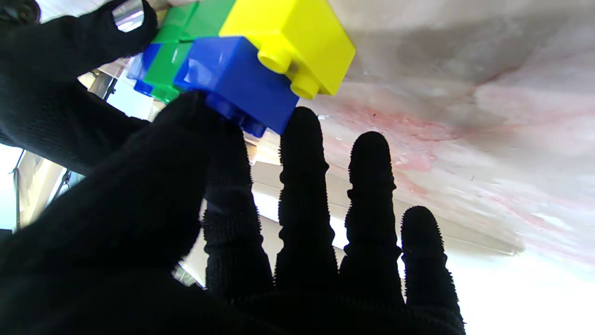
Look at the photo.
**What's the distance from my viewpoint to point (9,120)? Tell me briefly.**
Seen from the camera, point (9,120) lies at a depth of 0.124 m.

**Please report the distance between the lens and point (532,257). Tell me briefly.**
The distance from the camera to point (532,257) is 0.363 m.

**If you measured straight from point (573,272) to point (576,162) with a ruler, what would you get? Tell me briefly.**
Taking depth into account, point (573,272) and point (576,162) are 0.373 m apart.

